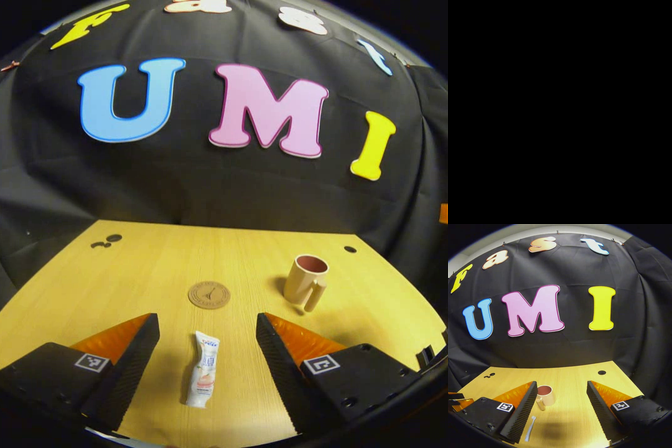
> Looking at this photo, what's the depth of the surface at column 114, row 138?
45.2cm.
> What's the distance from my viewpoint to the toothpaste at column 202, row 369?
20.7cm.
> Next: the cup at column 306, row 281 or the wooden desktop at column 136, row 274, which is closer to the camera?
The cup.
